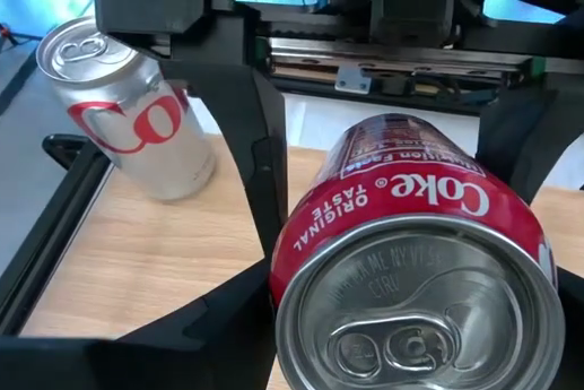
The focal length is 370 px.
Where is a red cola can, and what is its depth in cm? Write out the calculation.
Position in the image: (420, 322)
Endpoints: (273, 260), (552, 260)
Apparent size = 552 - 273 = 279 px
True size ≈ 5.5 cm
Distance = focal length · true size / apparent size = 370 · 5.5 / 279 = 7.3 cm
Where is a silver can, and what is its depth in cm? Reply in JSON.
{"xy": [127, 107], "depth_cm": 20.0}
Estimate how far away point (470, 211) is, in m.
0.065
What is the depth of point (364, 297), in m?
0.068
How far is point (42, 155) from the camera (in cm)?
149.0
